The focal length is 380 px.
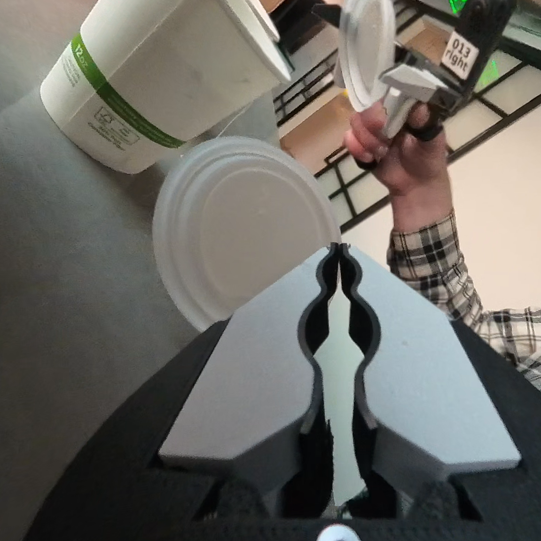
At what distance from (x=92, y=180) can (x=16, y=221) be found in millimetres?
57

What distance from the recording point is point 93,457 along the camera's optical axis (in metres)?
0.070

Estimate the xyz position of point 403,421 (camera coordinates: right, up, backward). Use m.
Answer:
(0.025, -0.028, -0.065)

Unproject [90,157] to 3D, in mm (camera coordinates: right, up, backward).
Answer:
(-92, 60, -232)

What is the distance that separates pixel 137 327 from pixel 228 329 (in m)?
0.104

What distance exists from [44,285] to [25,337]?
0.025 metres

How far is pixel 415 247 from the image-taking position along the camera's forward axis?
42.3 centimetres

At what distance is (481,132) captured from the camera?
2.392 meters

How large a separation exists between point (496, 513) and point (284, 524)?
0.031 metres

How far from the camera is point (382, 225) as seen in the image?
2.544 metres

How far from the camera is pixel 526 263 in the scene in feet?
5.468

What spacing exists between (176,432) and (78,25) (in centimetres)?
32.9

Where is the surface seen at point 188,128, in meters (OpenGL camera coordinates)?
(-0.041, 0.078, -0.228)

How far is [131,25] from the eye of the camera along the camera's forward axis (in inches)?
7.58

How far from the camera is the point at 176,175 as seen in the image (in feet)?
0.502

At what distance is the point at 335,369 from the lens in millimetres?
361

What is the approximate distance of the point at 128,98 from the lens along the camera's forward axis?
21.0 cm
